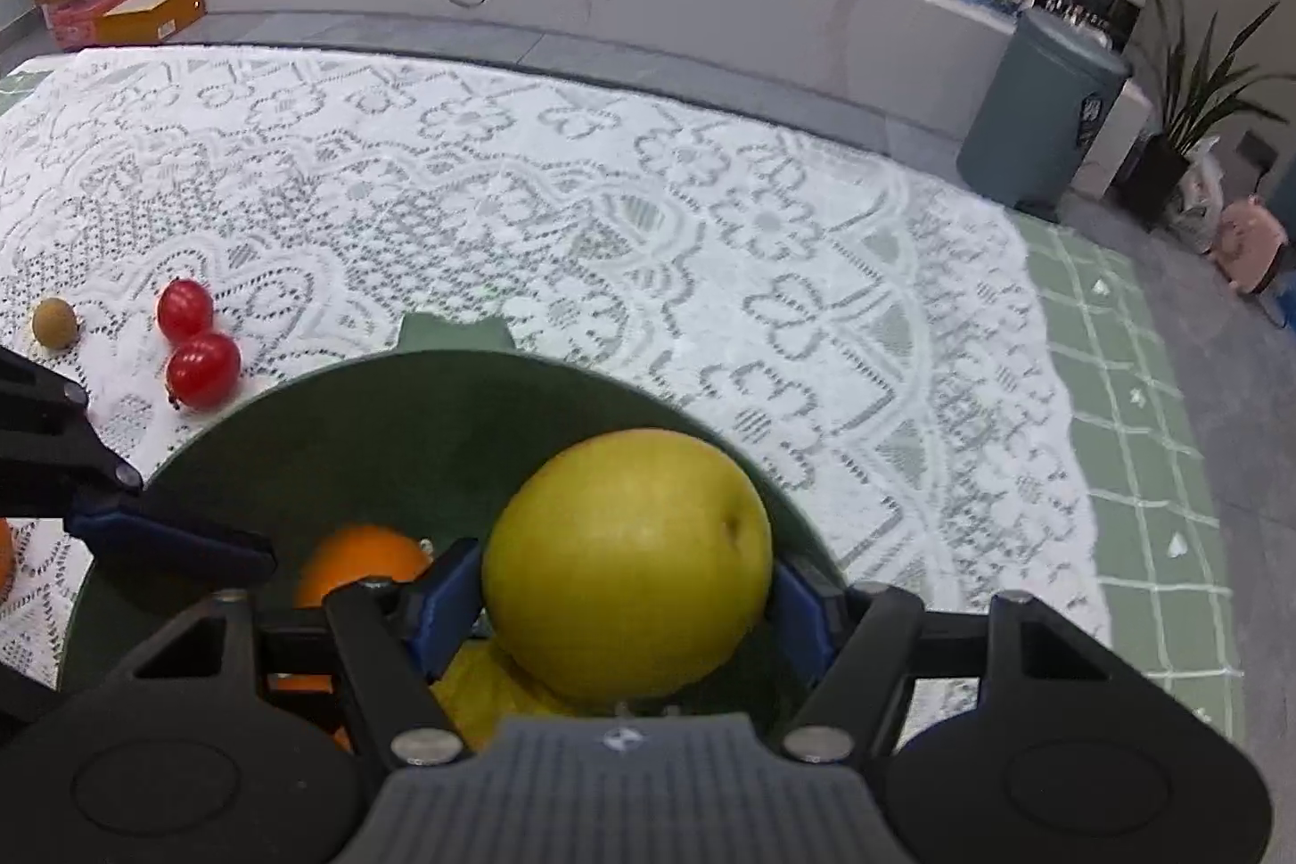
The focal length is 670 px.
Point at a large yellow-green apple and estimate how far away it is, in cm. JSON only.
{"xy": [631, 563], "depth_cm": 11.1}
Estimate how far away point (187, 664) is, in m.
0.070
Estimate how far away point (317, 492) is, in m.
0.183
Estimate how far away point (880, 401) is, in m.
0.292
